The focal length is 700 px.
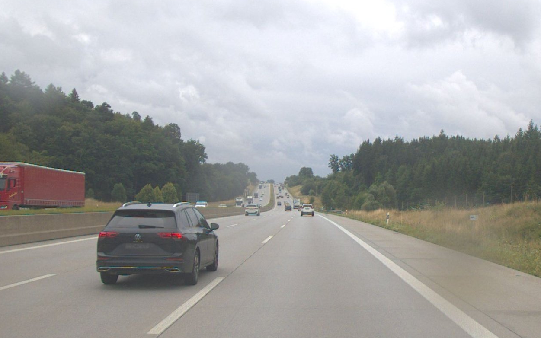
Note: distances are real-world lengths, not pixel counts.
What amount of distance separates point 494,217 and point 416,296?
1120 inches

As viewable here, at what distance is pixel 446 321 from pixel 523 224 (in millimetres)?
24139

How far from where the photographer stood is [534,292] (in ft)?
39.1

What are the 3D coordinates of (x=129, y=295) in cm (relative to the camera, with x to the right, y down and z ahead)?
(-216, 187, 1092)

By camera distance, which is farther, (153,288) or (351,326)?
(153,288)

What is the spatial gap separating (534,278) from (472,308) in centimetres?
496

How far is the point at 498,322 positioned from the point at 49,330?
18.5ft

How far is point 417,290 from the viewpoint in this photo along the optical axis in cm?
1229

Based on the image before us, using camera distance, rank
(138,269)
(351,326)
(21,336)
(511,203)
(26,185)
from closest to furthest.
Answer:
1. (21,336)
2. (351,326)
3. (138,269)
4. (511,203)
5. (26,185)

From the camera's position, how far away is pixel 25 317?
9364 millimetres

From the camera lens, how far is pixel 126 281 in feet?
32.8

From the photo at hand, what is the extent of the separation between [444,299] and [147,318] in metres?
4.82

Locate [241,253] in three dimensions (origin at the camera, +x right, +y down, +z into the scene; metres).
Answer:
(-0.89, 2.45, 21.43)

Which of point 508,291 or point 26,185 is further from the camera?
point 26,185

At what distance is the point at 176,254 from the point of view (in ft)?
35.3

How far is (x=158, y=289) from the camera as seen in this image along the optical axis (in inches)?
424

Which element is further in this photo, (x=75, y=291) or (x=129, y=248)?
(x=75, y=291)

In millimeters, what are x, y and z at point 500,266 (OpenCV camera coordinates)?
(5766, 2327, 17027)

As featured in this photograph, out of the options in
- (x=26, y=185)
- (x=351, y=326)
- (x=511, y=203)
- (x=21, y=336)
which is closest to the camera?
(x=21, y=336)

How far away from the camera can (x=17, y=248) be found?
2288 centimetres

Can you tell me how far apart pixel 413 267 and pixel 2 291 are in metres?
9.21

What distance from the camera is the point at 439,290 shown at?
12.3 m

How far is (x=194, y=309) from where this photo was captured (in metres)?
10.1
